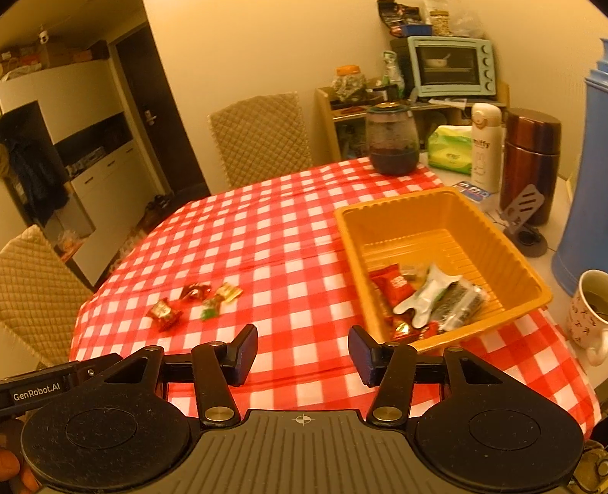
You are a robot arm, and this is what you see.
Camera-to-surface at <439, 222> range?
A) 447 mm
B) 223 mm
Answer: A
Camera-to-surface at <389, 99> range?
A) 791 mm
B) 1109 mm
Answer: B
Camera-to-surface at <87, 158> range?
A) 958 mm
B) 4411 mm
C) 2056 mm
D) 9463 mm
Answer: C
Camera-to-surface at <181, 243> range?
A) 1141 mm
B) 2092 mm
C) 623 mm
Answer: C
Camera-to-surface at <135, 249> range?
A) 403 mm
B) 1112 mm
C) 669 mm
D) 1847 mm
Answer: C
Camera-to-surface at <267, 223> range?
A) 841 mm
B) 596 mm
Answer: B
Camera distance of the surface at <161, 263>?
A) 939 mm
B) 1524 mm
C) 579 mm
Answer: C
